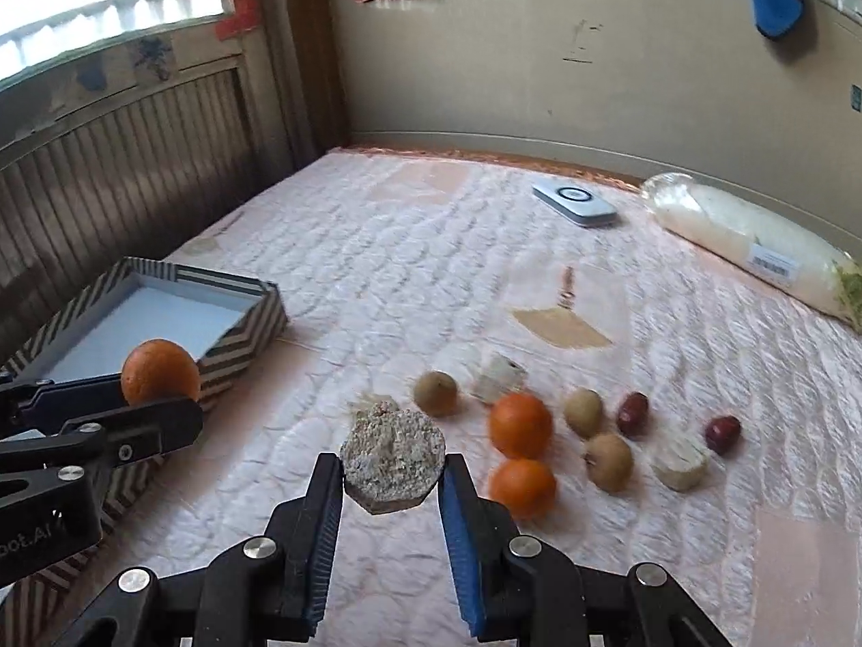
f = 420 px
Moving the striped box at <228, 364> over to the pale rough chunk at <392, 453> requires a horizontal shift in the frame to the right.
the pale rough chunk is the destination; in depth from the camera, the striped box at <228, 364> goes closer
